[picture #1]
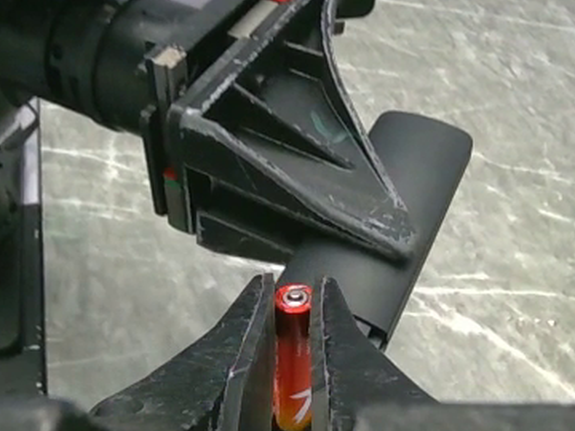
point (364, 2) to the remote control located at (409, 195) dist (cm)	13
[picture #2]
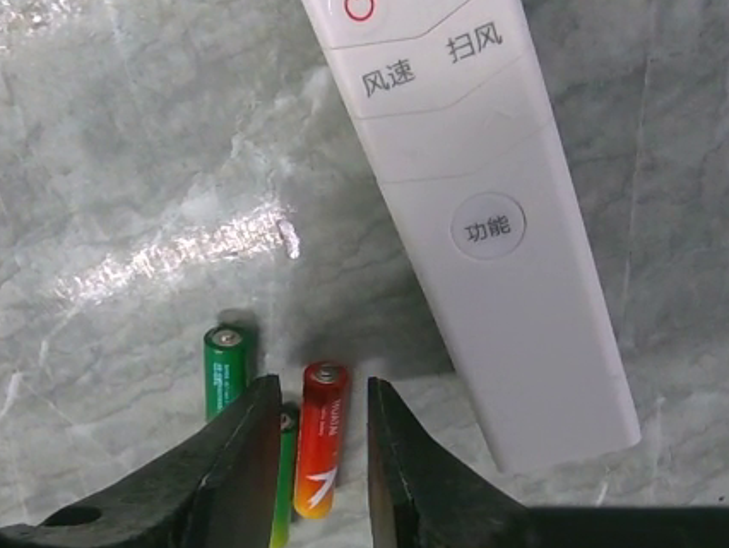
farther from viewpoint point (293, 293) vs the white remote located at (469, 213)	point (293, 293)
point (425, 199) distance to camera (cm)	11
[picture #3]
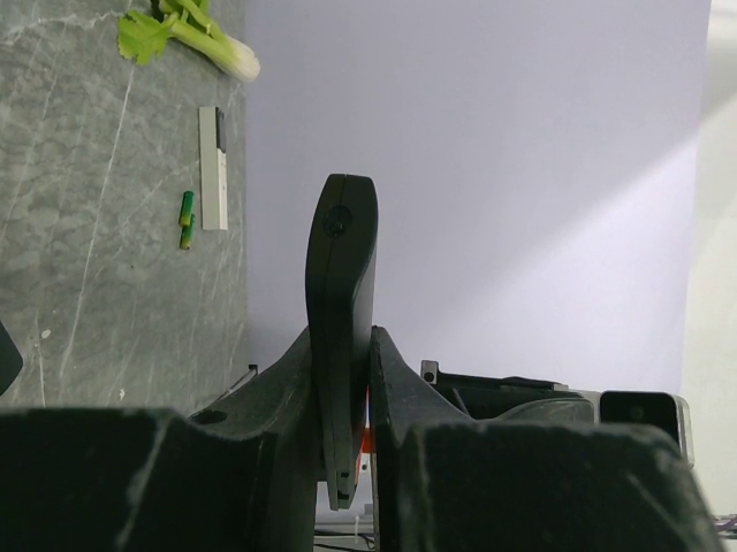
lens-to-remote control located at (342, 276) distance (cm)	8
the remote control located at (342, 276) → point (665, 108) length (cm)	102
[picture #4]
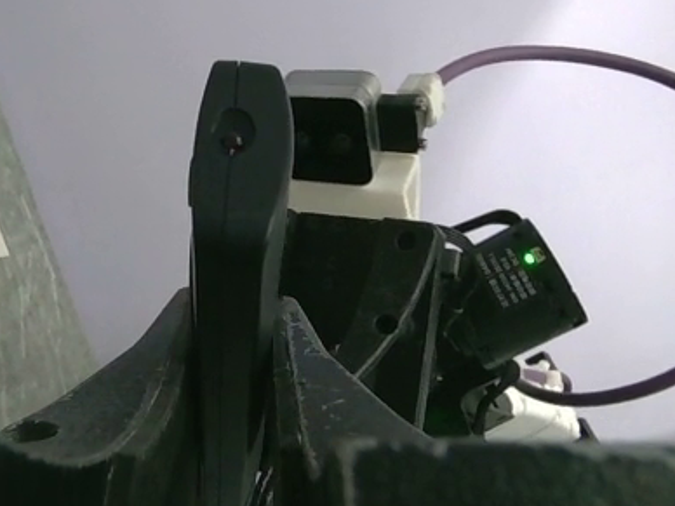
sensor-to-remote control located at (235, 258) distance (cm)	9
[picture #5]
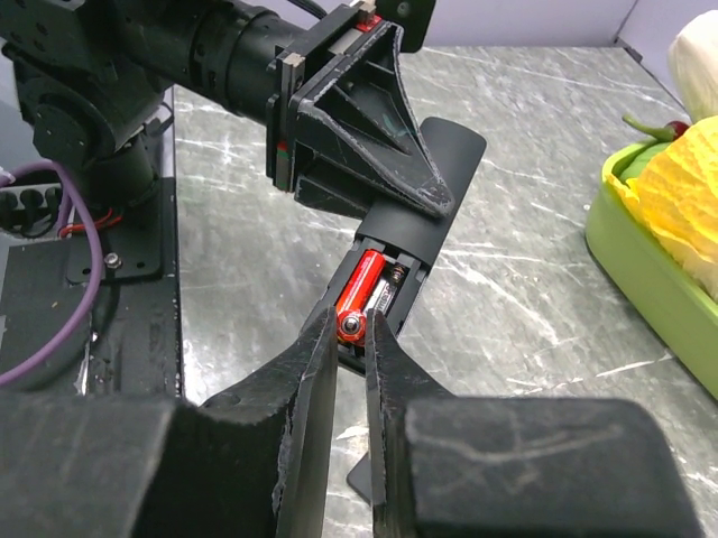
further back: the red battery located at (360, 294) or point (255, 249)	point (255, 249)
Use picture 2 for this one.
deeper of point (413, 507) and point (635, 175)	point (635, 175)
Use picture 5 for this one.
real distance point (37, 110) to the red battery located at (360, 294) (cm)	26
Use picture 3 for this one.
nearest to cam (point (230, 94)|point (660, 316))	point (230, 94)
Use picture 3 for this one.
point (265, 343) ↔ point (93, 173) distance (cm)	54
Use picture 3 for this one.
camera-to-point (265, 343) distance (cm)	83
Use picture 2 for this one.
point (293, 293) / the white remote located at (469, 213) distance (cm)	5
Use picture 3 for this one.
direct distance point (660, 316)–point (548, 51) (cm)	55
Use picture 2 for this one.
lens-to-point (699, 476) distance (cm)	16
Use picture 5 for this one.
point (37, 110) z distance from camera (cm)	29
